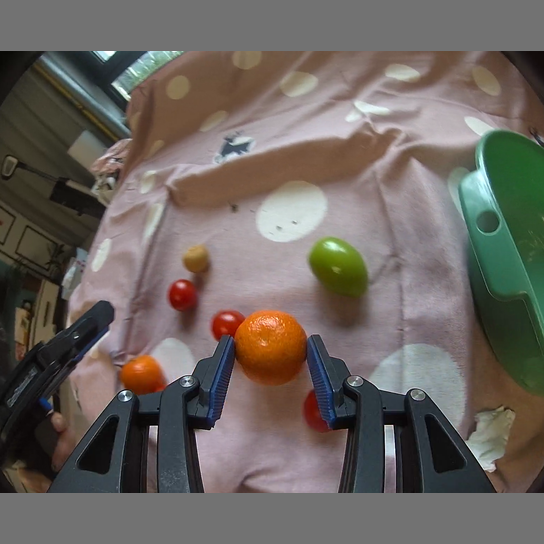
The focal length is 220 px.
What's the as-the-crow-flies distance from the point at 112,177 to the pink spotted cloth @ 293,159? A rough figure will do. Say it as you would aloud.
Twenty-five inches

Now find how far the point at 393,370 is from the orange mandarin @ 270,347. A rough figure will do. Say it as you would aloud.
Three inches

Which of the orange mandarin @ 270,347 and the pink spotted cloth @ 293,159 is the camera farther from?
The pink spotted cloth

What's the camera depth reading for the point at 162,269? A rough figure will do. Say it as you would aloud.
Nine inches

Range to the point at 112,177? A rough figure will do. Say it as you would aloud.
Twenty inches

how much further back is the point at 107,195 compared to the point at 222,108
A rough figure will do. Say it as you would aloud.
Six inches

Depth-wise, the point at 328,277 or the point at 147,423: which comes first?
The point at 147,423

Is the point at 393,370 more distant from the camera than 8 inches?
Nope

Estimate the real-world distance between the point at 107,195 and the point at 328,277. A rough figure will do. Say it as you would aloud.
Twenty-nine inches

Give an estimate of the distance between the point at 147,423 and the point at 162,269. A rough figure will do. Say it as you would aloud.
Eight inches

